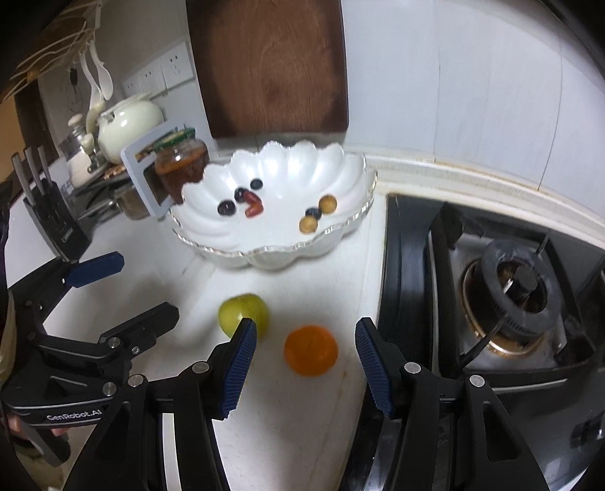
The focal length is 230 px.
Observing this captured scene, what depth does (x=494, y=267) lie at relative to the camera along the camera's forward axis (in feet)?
0.584

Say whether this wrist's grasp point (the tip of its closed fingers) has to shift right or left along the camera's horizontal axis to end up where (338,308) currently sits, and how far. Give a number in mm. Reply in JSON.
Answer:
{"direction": "right", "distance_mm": 32}

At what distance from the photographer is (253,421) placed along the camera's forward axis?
16.2 cm

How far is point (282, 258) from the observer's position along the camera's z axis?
22.7 cm

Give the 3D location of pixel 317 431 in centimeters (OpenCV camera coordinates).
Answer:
(0.9, 14.0, 15.3)

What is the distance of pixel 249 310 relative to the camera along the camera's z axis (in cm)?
19.4

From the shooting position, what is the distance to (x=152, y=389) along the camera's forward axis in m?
0.063

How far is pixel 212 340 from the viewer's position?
220 millimetres

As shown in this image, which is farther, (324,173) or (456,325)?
(324,173)

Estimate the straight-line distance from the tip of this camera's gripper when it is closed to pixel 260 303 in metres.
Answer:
0.085

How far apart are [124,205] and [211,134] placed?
0.807 feet

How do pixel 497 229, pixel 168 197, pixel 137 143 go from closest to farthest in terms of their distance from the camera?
pixel 497 229 < pixel 137 143 < pixel 168 197

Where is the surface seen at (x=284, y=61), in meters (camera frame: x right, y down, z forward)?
(-0.032, -0.303, 0.259)

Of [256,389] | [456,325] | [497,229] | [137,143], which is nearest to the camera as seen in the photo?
[456,325]

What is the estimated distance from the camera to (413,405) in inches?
2.18

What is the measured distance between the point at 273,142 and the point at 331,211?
0.622 ft

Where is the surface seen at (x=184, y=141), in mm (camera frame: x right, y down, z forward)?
(-199, -193, 309)

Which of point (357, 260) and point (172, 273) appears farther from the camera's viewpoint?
point (172, 273)

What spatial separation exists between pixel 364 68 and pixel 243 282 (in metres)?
0.361

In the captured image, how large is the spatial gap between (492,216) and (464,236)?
0.118 metres

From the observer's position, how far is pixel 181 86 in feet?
1.104

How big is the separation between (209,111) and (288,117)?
0.164 m

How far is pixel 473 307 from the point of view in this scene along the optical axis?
0.189 metres

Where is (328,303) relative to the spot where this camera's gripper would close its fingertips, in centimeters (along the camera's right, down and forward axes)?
(2.2, 0.9, 10.9)

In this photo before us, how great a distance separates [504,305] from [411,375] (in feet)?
0.519

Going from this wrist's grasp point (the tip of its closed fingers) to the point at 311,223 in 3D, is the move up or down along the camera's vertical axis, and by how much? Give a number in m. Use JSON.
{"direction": "up", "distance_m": 0.082}

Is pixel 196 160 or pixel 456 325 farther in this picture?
pixel 196 160
